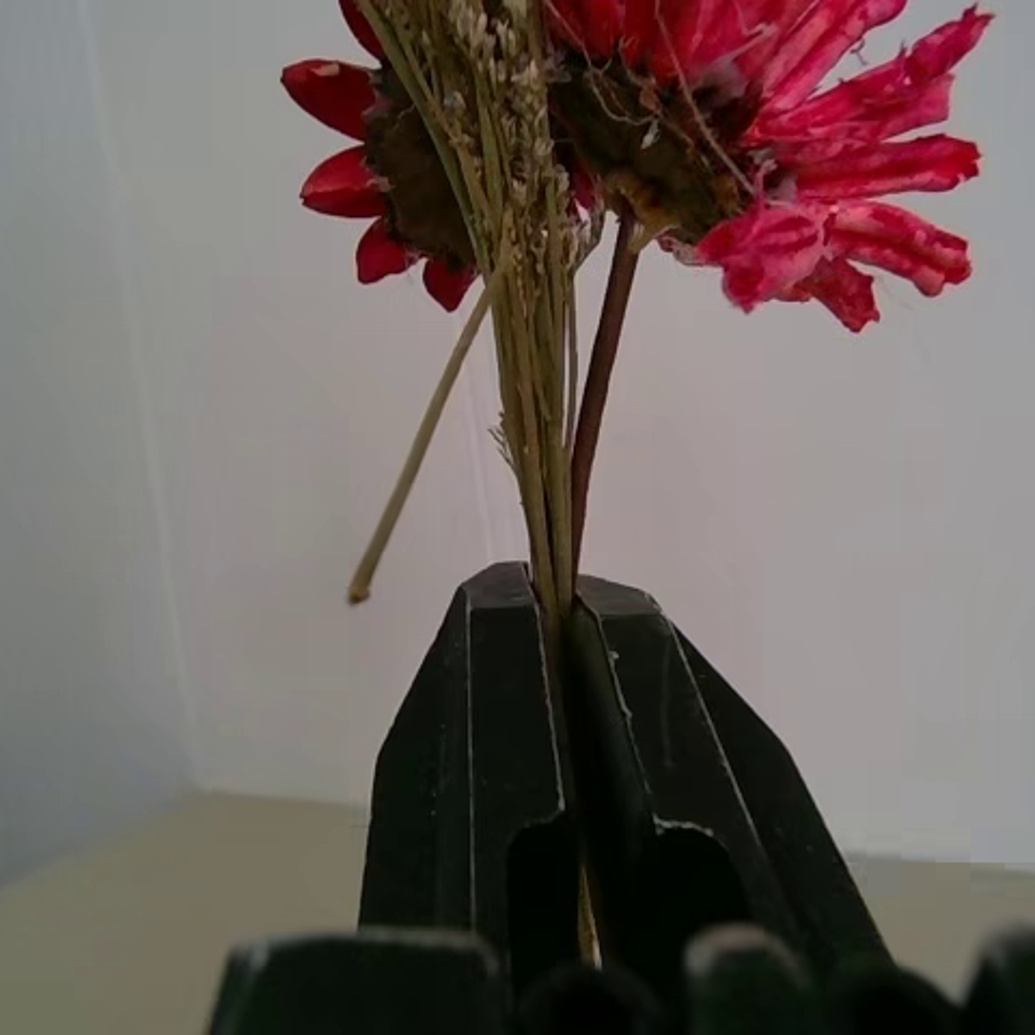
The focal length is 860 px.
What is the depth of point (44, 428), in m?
0.86
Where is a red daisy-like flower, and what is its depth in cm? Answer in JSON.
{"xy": [695, 113], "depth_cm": 10.2}
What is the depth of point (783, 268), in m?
0.10
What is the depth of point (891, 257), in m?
0.11
